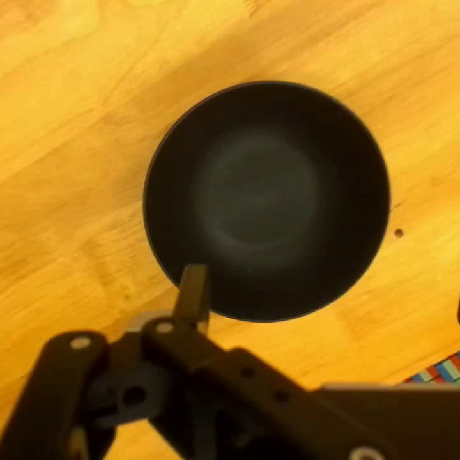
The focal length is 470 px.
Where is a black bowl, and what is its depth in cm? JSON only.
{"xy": [260, 191], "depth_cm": 39.9}
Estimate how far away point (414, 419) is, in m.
0.09
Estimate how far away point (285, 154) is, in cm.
39.0
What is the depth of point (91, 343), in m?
0.11
